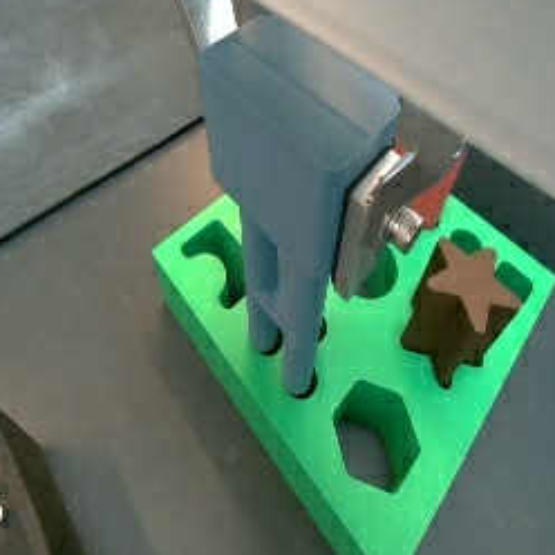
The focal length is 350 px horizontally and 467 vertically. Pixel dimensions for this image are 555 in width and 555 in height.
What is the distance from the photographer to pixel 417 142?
0.09m

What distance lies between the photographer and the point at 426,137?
0.09 metres

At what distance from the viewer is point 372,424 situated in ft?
0.85

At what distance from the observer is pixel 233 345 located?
0.775ft

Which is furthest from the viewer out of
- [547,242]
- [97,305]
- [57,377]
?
[547,242]

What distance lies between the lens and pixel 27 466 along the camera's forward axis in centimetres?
20.1

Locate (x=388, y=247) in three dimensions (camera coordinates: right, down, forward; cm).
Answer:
(9.0, -1.8, 28.7)

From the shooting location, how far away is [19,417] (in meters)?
0.26

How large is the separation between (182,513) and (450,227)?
0.27 meters

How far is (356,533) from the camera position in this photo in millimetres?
187

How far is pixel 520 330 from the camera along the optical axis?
9.99 inches

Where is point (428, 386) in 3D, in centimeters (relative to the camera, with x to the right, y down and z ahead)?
(9.9, 5.3, 23.0)

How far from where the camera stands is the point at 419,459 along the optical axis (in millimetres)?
207

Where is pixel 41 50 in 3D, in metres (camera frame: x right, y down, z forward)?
(-0.240, -0.173, 0.347)

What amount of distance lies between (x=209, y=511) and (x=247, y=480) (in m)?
0.03

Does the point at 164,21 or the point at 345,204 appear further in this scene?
the point at 164,21

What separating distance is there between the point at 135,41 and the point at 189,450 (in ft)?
1.13

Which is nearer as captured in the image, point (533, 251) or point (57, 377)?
point (57, 377)

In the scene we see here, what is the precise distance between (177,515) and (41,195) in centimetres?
27.3

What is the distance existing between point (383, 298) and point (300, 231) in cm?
15.0

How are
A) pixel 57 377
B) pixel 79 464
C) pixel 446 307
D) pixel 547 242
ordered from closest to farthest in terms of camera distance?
pixel 446 307, pixel 79 464, pixel 57 377, pixel 547 242

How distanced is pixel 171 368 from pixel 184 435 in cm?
4.4

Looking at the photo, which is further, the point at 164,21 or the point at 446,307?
the point at 164,21
